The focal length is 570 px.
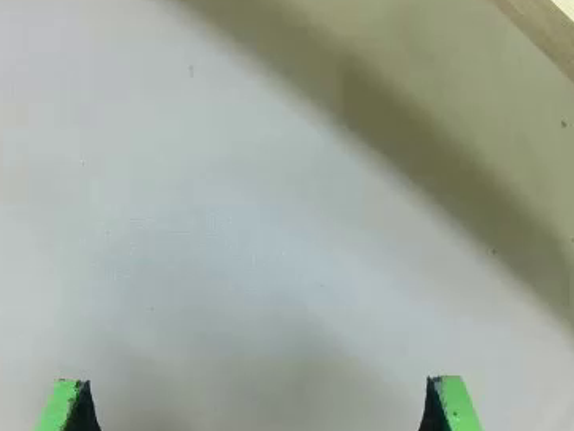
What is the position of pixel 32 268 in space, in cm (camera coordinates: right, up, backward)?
(-11.1, -2.3, -23.3)

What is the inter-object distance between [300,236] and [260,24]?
0.10 meters

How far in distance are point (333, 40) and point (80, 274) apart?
0.534 feet

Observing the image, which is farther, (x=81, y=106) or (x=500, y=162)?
(x=500, y=162)

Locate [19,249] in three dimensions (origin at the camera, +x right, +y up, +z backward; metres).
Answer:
(-0.117, -0.014, -0.232)

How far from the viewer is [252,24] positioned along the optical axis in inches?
10.44

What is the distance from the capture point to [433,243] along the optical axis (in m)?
0.27

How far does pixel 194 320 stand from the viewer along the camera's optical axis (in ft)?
0.80

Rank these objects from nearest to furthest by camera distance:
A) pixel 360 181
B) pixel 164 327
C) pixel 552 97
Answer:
pixel 164 327 → pixel 360 181 → pixel 552 97

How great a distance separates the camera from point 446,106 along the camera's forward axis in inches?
11.02

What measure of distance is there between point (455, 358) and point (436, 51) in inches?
6.09

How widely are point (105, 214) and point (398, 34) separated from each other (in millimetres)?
169

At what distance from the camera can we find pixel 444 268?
27.0 centimetres

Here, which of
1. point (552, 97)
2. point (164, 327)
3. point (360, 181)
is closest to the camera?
point (164, 327)

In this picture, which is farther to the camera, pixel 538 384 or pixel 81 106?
pixel 538 384

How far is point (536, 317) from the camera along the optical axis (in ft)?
0.91

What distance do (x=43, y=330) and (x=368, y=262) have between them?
0.491 ft

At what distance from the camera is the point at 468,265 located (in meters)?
0.27

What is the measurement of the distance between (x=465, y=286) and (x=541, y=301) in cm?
4.8

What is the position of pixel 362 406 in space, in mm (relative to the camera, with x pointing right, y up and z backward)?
(36, -88, -254)

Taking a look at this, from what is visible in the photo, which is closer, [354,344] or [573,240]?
[354,344]

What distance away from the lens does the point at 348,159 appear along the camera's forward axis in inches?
10.48

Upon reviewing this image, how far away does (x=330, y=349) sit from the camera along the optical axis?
0.25 m
